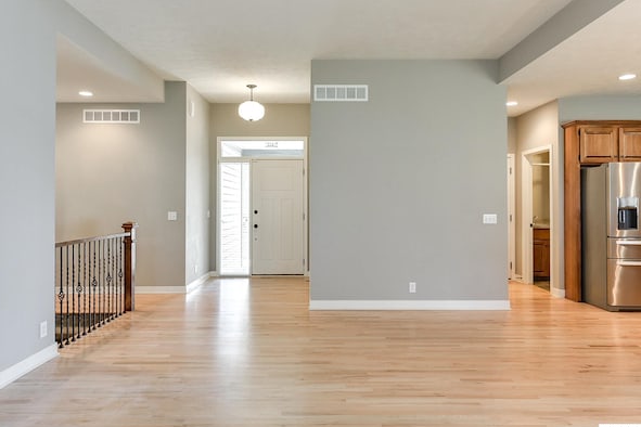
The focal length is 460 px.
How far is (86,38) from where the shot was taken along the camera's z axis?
14.5 feet

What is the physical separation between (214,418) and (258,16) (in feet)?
11.2

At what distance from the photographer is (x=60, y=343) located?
13.2ft

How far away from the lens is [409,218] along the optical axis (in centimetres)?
560

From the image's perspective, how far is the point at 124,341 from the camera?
167 inches

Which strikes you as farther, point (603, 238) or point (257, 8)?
point (603, 238)

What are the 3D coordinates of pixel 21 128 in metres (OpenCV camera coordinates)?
(-2.15, -0.61, 3.37)

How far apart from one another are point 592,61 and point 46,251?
5400 mm

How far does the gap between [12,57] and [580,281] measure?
21.6 ft

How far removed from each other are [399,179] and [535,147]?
284 cm

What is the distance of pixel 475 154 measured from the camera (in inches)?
220

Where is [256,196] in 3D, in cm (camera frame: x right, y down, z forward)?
(-114, -30, 830)

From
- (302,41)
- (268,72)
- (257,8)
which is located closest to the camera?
(257,8)

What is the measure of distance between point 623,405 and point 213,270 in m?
6.61

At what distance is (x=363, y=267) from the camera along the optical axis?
220 inches

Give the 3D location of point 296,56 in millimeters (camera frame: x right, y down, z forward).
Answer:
(-280, -1851, 5481)

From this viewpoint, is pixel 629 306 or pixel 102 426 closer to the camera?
pixel 102 426

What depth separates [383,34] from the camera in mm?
4744

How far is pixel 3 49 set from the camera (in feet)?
10.5

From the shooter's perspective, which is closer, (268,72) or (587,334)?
(587,334)

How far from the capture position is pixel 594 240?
5861 millimetres

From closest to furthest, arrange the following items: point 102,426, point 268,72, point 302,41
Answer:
point 102,426 < point 302,41 < point 268,72

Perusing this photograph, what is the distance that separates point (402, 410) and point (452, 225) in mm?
3215
